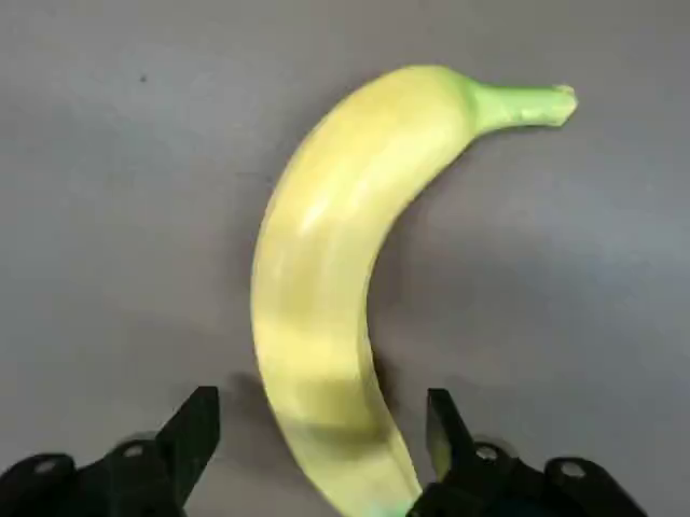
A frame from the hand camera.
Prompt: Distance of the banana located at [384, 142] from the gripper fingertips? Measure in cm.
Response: My estimate: 9.5 centimeters.

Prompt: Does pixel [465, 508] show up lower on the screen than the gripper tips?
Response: Yes.

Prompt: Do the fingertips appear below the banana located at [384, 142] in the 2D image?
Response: Yes.

